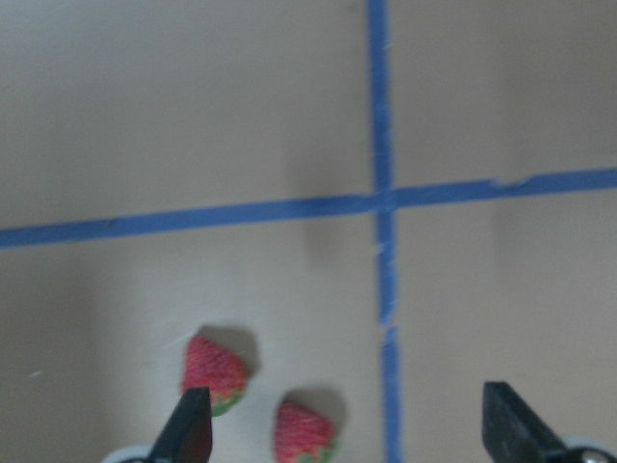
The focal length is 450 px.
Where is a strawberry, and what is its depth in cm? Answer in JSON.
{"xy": [210, 367], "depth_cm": 22.3}
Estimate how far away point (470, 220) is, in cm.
22.1
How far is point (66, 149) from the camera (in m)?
0.226
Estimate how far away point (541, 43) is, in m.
0.211
